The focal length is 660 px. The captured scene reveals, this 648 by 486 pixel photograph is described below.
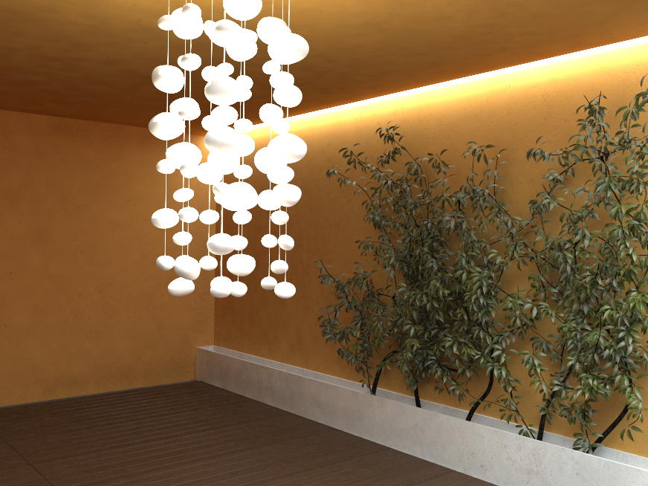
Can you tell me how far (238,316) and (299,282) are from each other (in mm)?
1245

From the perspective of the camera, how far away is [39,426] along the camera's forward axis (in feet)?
19.3

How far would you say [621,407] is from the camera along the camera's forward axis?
4.31 meters

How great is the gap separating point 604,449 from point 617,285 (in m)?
1.14

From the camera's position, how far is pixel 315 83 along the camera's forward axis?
17.5 ft

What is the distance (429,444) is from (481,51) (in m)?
2.97

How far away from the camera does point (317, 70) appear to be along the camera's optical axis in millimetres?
4922

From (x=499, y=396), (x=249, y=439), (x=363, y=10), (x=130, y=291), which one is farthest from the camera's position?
(x=130, y=291)

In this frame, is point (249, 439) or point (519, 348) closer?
point (519, 348)

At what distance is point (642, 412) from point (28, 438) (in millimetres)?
4723

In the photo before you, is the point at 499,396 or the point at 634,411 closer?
the point at 634,411

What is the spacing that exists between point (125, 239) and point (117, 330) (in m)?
1.03

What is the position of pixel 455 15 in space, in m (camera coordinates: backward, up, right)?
(-3.72, 1.28, 0.74)

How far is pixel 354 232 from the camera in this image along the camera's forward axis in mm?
6243

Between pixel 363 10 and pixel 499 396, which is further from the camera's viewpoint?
pixel 499 396

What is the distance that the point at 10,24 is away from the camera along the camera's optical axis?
3899mm

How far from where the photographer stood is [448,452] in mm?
5056

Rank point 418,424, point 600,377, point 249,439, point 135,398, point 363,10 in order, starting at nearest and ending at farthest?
point 363,10, point 600,377, point 418,424, point 249,439, point 135,398

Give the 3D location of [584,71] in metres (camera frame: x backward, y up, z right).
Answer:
(-4.51, 1.16, 1.76)

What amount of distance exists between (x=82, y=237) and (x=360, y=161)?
10.8 ft

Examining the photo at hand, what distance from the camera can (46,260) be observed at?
22.5 feet

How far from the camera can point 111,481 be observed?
4.62 m

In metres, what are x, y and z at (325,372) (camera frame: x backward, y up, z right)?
(-6.54, -1.28, 0.02)
